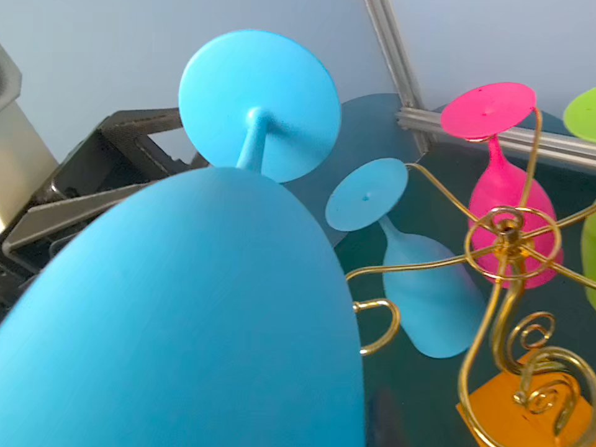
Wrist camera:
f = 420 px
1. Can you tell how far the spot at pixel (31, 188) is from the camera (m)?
0.231 m
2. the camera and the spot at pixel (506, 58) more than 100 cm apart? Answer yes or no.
No
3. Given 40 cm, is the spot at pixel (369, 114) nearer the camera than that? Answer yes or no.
No
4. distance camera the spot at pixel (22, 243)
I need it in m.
0.204 m
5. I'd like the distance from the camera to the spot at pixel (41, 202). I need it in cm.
22.2 cm
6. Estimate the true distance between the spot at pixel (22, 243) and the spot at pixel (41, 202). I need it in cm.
2.6 cm
